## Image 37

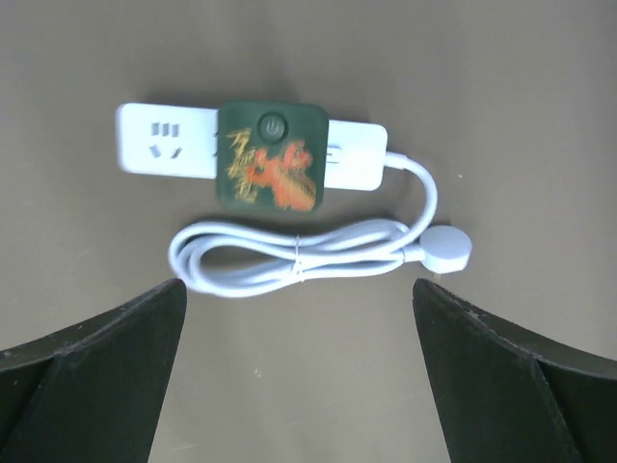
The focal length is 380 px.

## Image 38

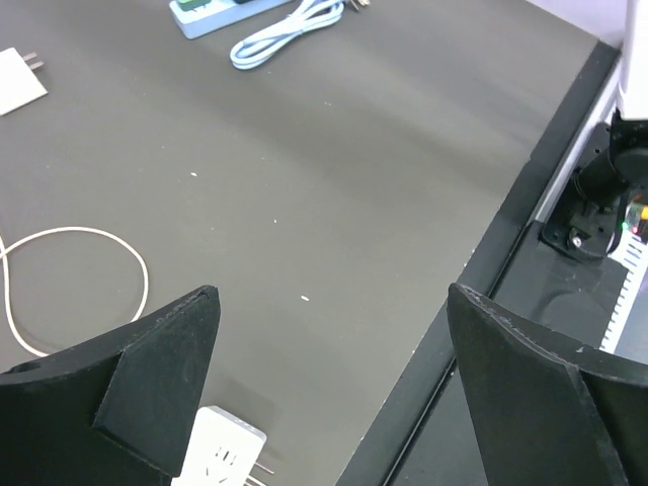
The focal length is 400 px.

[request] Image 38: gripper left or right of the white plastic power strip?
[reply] Left.
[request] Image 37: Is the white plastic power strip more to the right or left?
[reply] Left.
